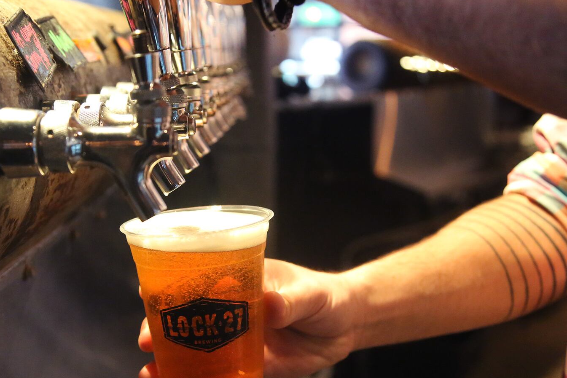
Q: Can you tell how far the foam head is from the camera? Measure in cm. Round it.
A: 55 cm
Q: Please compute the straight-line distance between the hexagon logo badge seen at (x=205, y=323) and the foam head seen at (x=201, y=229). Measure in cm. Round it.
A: 6 cm
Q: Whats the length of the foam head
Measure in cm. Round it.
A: 9 cm
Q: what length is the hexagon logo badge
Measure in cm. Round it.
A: 5 cm
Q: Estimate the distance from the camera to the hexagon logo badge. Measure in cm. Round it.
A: 54 cm
